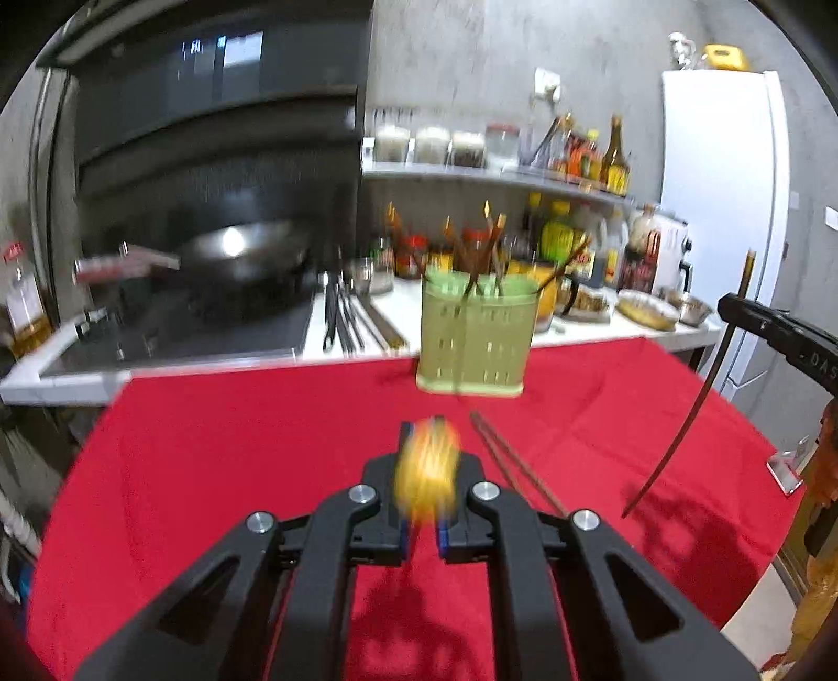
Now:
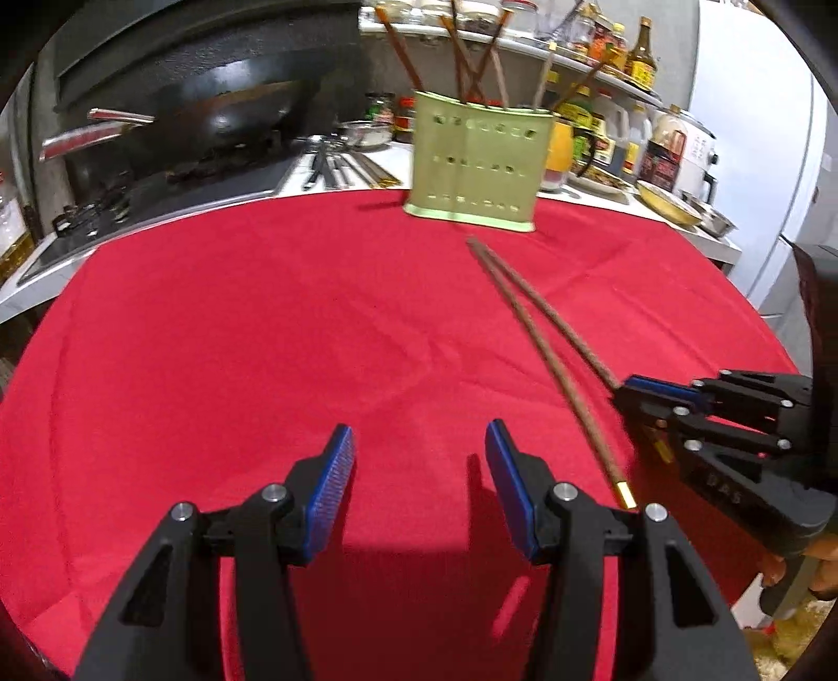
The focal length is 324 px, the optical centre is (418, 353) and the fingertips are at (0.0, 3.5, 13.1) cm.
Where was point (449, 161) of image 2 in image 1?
[452, 345]
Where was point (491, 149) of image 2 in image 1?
[487, 333]
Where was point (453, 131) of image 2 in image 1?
[454, 322]
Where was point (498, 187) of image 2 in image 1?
[493, 363]
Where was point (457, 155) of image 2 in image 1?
[459, 341]
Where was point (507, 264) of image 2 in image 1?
[501, 436]
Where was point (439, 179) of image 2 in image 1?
[445, 360]
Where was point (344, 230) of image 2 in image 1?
[368, 407]
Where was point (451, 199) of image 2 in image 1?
[455, 375]
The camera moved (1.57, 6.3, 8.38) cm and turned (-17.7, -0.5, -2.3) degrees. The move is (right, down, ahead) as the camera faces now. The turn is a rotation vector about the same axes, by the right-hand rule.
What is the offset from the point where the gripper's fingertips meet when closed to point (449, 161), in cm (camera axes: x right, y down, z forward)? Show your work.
Same point in image 1: (452, 345)
Lens distortion: too large to triangulate
Depth by eye ≈ 27.4 cm
Right of the camera ≈ 3.0 cm
Down from the camera ≈ -18.7 cm
From the fingertips = (right, down, depth) - fingertips = (3.0, -18.7, 27.4) - (0.0, 3.5, 13.1) = (3.0, -22.2, 14.3) cm
Would closing now pinch that exact spot? no
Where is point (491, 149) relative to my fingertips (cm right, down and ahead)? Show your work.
Same point in image 1: (487, 333)
Lens distortion: too large to triangulate
Depth by eye ≈ 25.6 cm
Right of the camera ≈ 6.9 cm
Down from the camera ≈ -19.3 cm
From the fingertips = (right, down, depth) - fingertips = (6.9, -19.3, 25.6) - (0.0, 3.5, 13.1) = (6.9, -22.8, 12.5) cm
Would closing now pinch that exact spot? no
